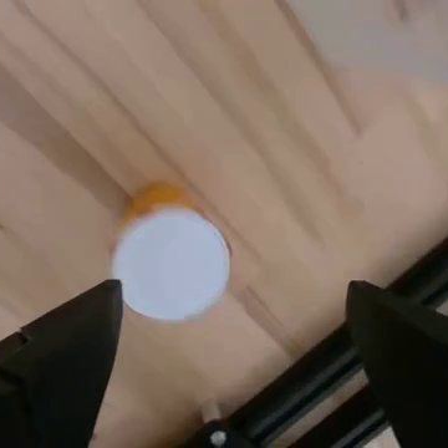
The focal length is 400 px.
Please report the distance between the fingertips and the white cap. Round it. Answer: 5 cm.
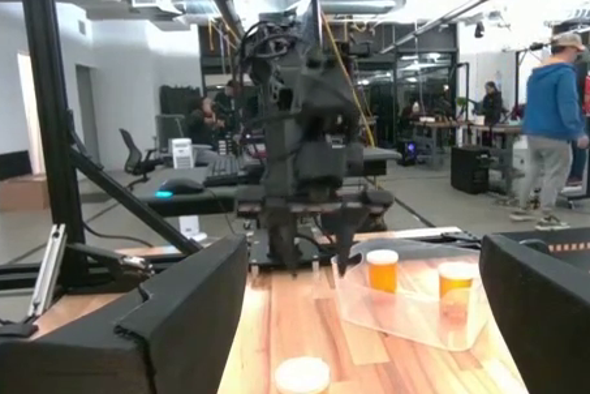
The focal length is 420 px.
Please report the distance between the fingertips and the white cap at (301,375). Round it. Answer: 29 cm.
